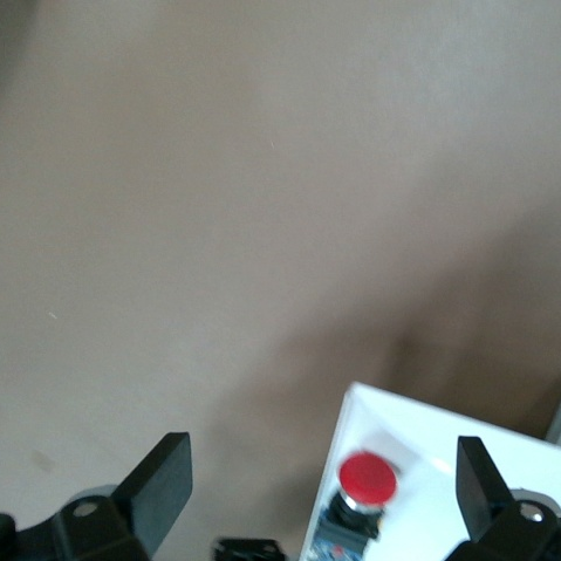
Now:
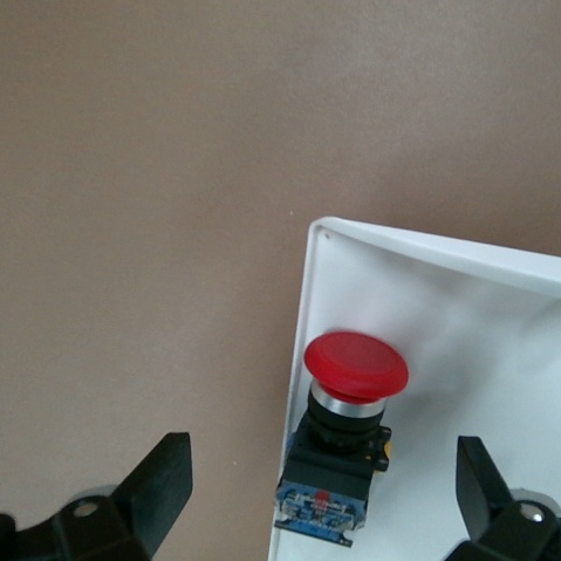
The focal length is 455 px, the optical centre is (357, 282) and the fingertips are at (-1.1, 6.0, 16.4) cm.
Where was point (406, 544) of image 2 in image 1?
out of view
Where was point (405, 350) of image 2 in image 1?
[398, 470]
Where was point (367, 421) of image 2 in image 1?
[369, 515]
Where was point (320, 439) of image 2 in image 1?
[340, 518]
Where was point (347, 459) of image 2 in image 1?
[355, 531]
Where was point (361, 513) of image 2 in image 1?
[359, 560]
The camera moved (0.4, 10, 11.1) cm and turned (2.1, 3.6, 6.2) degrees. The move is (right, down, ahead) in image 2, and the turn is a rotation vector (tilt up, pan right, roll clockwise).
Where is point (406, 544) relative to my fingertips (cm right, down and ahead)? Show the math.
Same point in image 1: out of view, so can't triangulate
Depth ≈ 20.3 cm
Right of the camera = (x - centre x) * depth / focal length = (406 - 357) * 20.3 / 455 = 2.2 cm
Down from the camera = (y - centre y) * depth / focal length = (544 - 282) * 20.3 / 455 = 11.7 cm
From the fingertips = (right, down, depth) - fingertips = (2.2, 11.7, 20.3) - (-1.1, 6.0, 16.4) = (3.3, 5.7, 3.9) cm
Between the fingers? no
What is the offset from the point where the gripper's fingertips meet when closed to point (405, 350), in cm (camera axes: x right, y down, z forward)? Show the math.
Same point in image 1: (398, 470)
Lens distortion: small
With the camera's turn undone = (398, 470) rotated by (-2.1, -3.6, -6.2) degrees = (391, 485)
Parallax in y = 485 - 350 = 135 px
Pixels from centre = 485 - 282 = 203 px
Depth = (focal length * move down - pixels from centre * move ahead) / parallax = (455 * 10 - 203 * 11.1) / 135 = (4550 - 2253.3) / 135 = 2296.7 / 135 = 17.0 cm
Right of the camera = (x - centre x) * depth / focal length = (405 - 357) * 17.0 / 455 = 1.8 cm
Down from the camera = (y - centre y) * depth / focal length = (350 - 282) * 17.0 / 455 = 2.5 cm
From the fingertips = (right, down, depth) - fingertips = (1.8, 2.5, 17.0) - (-1.1, 6.0, 16.4) = (2.9, -3.5, 0.6) cm
Between the fingers? no
